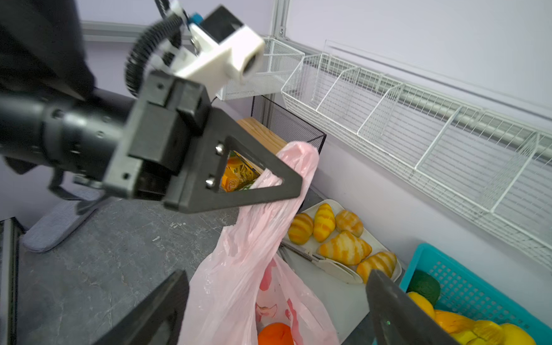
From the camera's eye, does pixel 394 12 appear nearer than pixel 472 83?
No

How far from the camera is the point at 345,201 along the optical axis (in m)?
0.70

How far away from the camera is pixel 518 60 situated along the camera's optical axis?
1.103ft

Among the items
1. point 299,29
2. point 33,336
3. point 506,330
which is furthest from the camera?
point 299,29

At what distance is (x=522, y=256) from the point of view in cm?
42.7

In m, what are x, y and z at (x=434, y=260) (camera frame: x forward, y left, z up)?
(0.504, -0.372, -0.192)

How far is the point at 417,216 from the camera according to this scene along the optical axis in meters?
0.55

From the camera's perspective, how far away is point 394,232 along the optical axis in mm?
607

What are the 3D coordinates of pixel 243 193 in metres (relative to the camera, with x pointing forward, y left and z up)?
(0.142, 0.021, -0.013)

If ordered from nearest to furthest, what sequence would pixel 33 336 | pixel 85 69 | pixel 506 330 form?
pixel 85 69 → pixel 33 336 → pixel 506 330

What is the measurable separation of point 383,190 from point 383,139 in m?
0.14

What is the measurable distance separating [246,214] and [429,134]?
0.49 m

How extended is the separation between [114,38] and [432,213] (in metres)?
0.80

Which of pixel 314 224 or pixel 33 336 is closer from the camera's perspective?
pixel 33 336

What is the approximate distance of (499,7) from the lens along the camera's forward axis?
1.087 ft

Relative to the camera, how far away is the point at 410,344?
0.07m

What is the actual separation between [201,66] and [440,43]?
1.575 ft

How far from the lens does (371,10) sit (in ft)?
1.53

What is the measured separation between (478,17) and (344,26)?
26.3 centimetres

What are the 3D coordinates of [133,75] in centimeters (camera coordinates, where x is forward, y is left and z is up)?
(12.5, 8.6, 5.5)

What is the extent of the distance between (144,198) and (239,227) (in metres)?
0.07

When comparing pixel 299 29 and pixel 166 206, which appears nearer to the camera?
pixel 166 206

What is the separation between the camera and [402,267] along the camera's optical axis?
0.59m
